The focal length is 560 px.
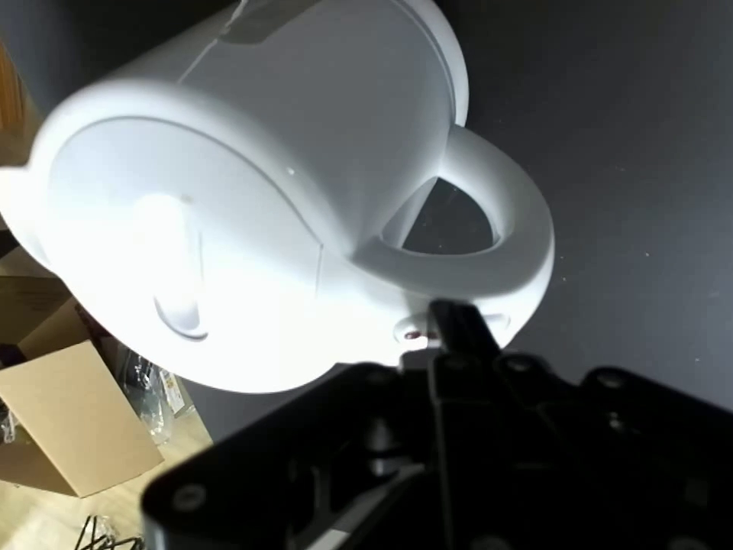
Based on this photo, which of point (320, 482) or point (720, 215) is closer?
point (320, 482)

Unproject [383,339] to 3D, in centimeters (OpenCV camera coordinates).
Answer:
(0.5, 2.1, 17.8)

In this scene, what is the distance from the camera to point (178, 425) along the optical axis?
2.093 m

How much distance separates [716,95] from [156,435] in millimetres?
1821

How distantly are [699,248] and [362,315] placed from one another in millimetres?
237

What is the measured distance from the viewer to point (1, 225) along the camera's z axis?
1724 millimetres

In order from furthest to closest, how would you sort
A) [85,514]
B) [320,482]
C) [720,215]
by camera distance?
[85,514] → [720,215] → [320,482]

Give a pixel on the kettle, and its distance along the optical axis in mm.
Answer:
[330, 100], 177 mm

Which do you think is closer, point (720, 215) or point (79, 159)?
point (79, 159)

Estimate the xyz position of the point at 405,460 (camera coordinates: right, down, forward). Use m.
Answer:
(0.009, 0.042, 0.126)

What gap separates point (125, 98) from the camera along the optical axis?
0.155 m

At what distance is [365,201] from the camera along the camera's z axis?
17.4 cm

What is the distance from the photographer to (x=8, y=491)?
10.159 feet

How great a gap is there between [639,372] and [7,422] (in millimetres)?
2144

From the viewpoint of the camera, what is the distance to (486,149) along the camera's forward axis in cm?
25.5

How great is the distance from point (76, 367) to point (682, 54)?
1.609 metres

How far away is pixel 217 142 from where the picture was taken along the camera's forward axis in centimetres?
15.3

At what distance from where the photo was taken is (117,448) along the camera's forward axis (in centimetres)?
167.0
